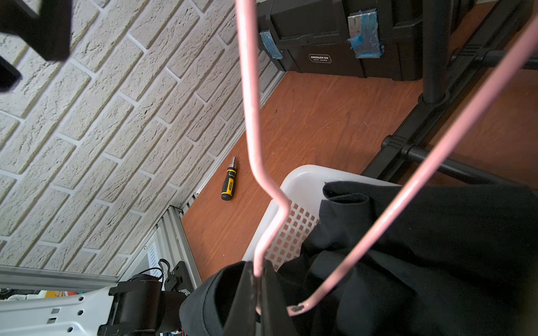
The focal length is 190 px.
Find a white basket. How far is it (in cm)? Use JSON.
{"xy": [303, 183], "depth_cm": 26.2}
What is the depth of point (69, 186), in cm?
47.6
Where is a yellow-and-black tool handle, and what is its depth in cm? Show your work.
Position in the image: (228, 186)
Endpoints: (225, 200), (234, 156)
Size in pixels = sqrt((234 - 225)^2 + (200 - 156)^2) = 45 px
True size ≈ 11.9 cm
Depth = focal length * true size / size in pixels = 190 * 11.9 / 45 = 50.2 cm
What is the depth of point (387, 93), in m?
0.351
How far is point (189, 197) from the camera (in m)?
0.673
